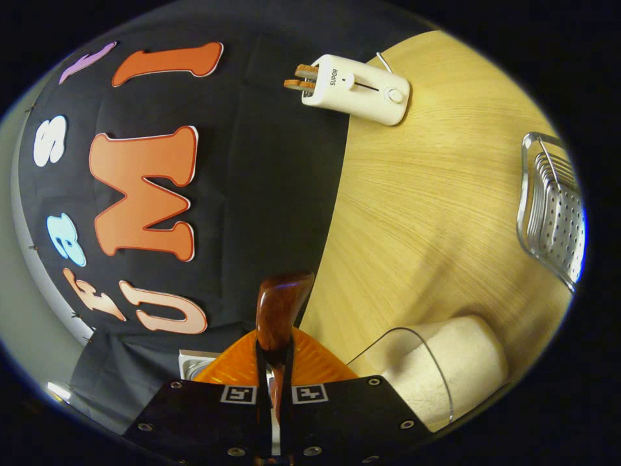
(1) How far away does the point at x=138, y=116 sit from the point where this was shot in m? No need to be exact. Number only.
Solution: 0.28
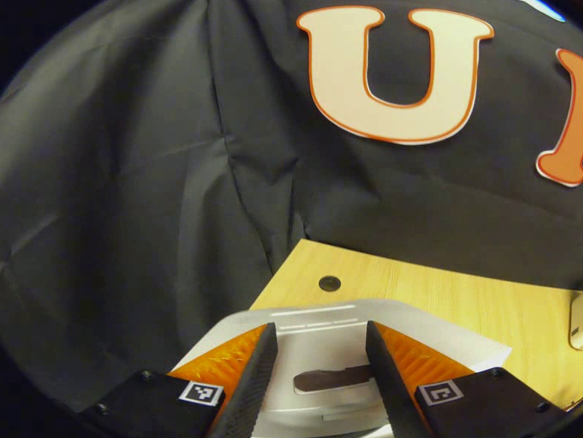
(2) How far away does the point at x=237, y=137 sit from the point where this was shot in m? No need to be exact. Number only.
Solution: 0.47
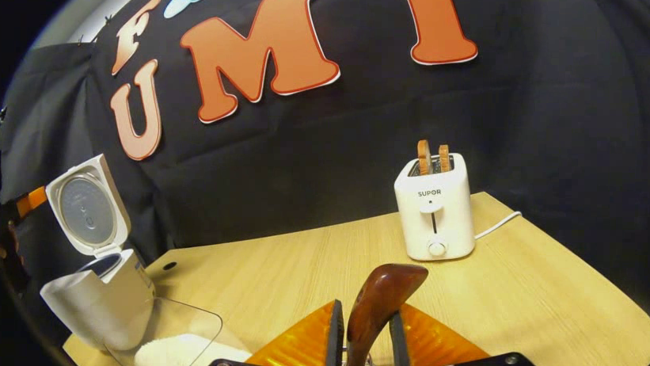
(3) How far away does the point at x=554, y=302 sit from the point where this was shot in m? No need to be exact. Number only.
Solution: 0.19
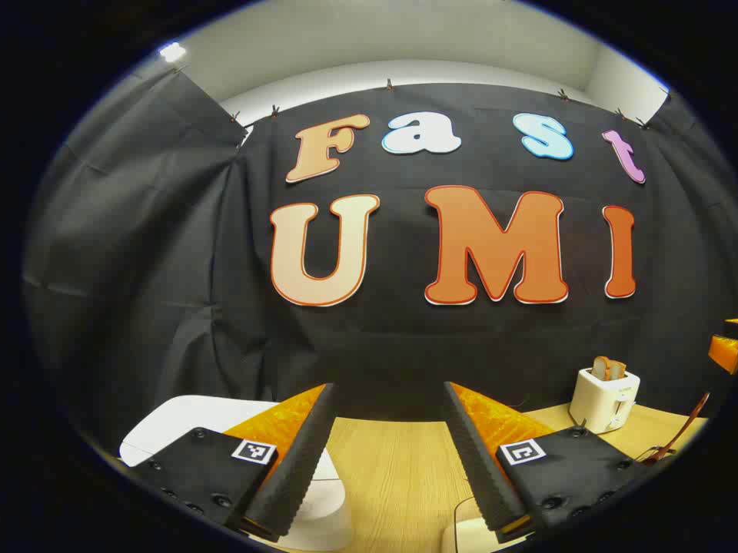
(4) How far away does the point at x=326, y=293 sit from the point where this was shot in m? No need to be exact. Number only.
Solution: 0.60
